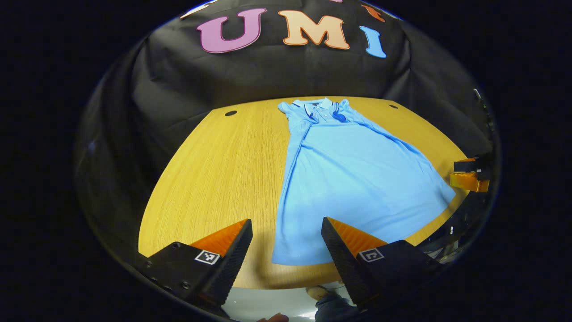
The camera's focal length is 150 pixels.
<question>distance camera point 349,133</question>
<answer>13.6in</answer>
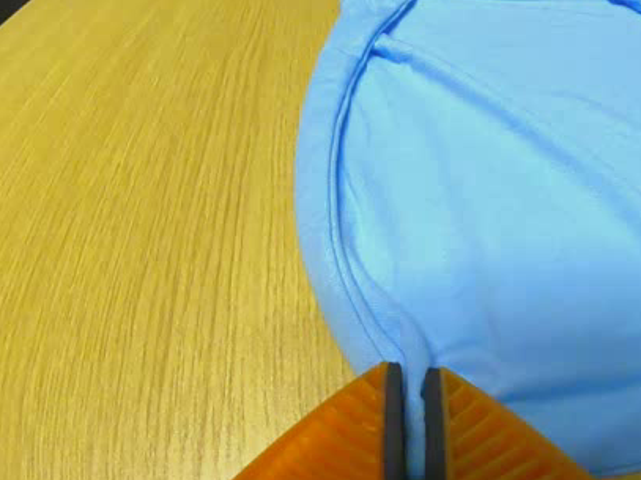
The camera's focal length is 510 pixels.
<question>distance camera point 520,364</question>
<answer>5.8in</answer>
